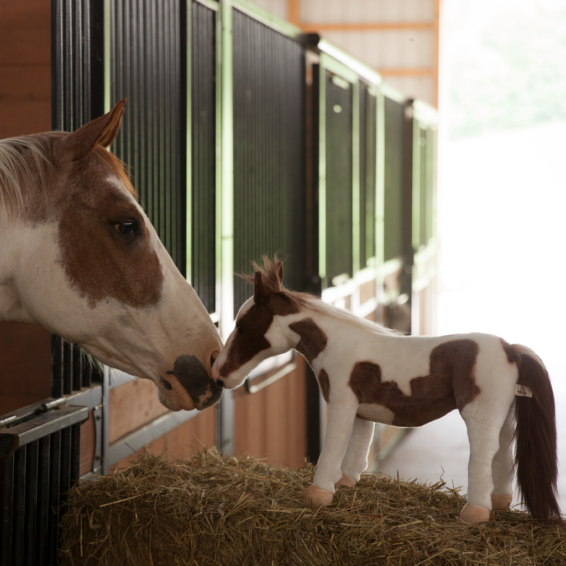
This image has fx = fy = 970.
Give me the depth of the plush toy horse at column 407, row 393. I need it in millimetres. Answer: 1681 millimetres, roughly.
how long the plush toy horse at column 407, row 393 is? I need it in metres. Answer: 0.600 metres end to end.
